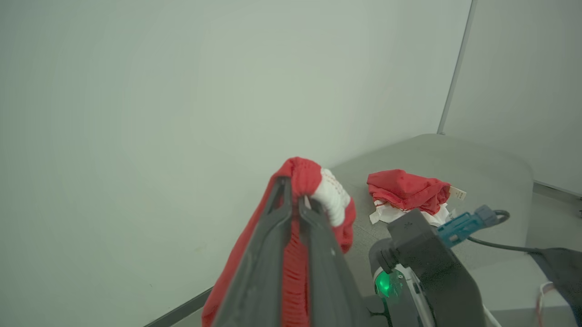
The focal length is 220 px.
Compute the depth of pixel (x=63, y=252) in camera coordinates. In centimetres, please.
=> 37.4 centimeters
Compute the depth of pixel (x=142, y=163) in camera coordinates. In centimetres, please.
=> 42.0 centimeters
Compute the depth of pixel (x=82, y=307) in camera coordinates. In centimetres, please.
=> 42.2 centimeters
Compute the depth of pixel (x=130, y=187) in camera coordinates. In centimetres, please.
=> 41.8 centimeters
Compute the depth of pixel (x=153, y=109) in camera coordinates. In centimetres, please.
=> 40.2 centimeters
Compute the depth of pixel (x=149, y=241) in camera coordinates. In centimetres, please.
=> 47.7 centimeters
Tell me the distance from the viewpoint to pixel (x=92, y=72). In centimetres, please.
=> 32.7 centimeters
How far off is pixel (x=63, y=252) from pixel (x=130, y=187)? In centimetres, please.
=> 16.0 centimeters
